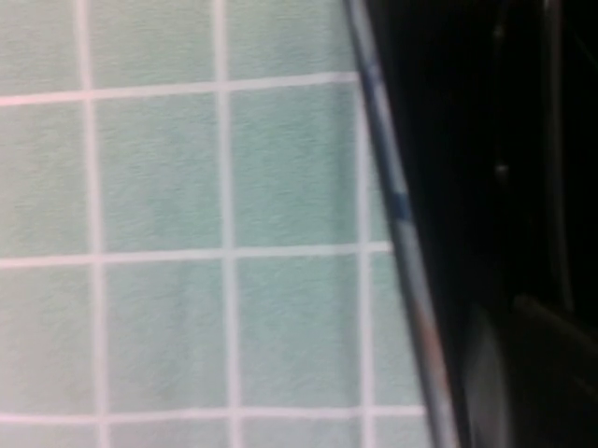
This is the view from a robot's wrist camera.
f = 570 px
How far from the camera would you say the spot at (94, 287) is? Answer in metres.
0.171 m.
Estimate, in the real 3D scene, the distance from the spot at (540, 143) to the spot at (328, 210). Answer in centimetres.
5.8 cm.
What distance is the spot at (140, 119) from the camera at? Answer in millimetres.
166 mm.
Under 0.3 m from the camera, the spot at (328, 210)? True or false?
True.
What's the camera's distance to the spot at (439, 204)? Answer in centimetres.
14.6 cm.
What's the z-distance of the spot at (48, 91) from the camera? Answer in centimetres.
16.7 cm.
